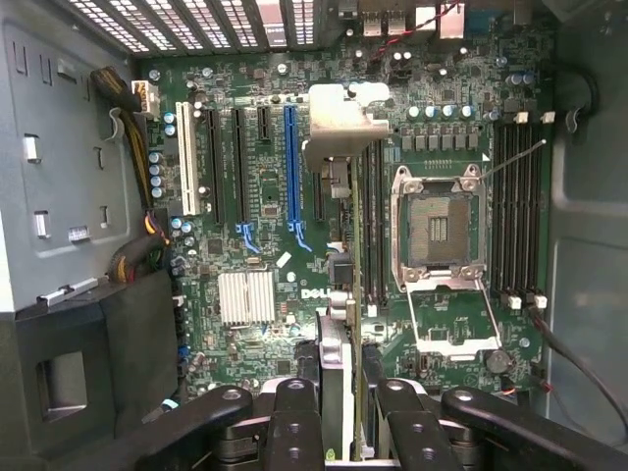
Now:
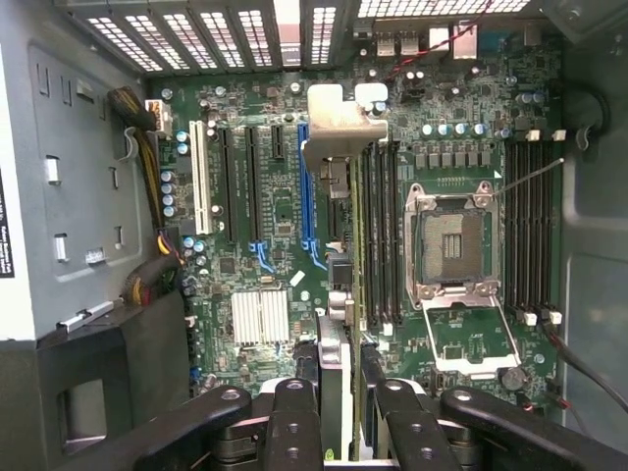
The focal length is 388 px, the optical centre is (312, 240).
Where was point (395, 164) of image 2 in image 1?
[382, 146]
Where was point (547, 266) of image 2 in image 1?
[534, 250]
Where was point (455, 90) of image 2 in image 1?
[443, 71]
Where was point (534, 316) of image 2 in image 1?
[518, 300]
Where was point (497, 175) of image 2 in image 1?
[485, 158]
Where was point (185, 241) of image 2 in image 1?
[173, 222]
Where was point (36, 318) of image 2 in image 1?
[15, 291]
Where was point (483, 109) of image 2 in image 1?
[472, 91]
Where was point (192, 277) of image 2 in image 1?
[181, 257]
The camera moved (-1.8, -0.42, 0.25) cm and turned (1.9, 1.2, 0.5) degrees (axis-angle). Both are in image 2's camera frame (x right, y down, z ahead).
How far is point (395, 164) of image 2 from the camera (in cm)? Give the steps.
In image 1: (382, 146)
Lens distortion: small
Without the rotation = (382, 146) rotated by (-1.9, -1.2, -0.5) degrees = (372, 159)
Shift in x = 372 - 395 = -23 px
Pixels from centre = 372 - 312 = 60 px
Depth = (focal length × move right - pixels from centre × move ahead) / shift = (388 × (-1.8) - 60 × 0.25) / (-23) = (-698.4 - 15) / (-23) = -713.4 / (-23) = 31.0 cm
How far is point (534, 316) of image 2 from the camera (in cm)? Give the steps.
In image 1: (518, 300)
Lens distortion: small
Without the rotation = (518, 300) rotated by (-1.9, -1.2, -0.5) degrees = (509, 311)
Shift in x = 509 - 534 = -25 px
Pixels from centre = 509 - 312 = 197 px
Depth = (focal length × move right - pixels from centre × move ahead) / shift = (388 × (-1.8) - 197 × 0.25) / (-25) = (-698.4 - 49.25) / (-25) = -747.65 / (-25) = 29.9 cm
